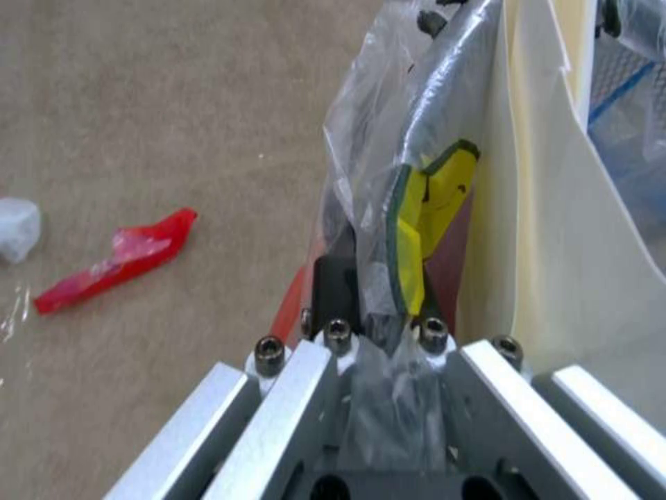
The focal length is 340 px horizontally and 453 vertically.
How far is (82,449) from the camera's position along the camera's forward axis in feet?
1.355

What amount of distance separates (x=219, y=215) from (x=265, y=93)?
0.295 metres

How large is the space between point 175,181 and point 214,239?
0.123 m

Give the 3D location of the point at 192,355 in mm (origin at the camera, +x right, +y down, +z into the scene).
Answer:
(-204, 114, 491)

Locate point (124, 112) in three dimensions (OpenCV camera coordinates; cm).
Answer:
(-42.0, -20.7, 67.9)

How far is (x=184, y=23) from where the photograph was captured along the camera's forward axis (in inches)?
33.60

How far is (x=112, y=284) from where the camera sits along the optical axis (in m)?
0.506

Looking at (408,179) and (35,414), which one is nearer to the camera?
(408,179)

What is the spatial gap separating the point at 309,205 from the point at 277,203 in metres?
0.061

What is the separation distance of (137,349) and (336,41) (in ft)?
2.567

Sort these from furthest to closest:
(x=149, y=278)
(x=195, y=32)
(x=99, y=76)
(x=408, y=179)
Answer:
(x=195, y=32) → (x=99, y=76) → (x=149, y=278) → (x=408, y=179)

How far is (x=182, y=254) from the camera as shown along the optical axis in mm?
561

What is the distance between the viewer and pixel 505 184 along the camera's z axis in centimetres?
11.9

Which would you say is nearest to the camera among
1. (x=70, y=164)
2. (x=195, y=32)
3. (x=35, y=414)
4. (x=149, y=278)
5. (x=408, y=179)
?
(x=408, y=179)

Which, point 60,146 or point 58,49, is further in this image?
point 58,49

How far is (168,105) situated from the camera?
2.329 ft

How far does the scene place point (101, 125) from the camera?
2.130ft

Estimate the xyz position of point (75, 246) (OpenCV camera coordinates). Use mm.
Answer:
(-404, -3, 528)

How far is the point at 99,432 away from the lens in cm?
42.5

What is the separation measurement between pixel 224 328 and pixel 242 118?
14.79 inches

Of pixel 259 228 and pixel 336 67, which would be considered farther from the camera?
pixel 336 67

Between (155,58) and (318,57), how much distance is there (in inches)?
15.57

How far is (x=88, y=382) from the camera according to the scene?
1.468 feet
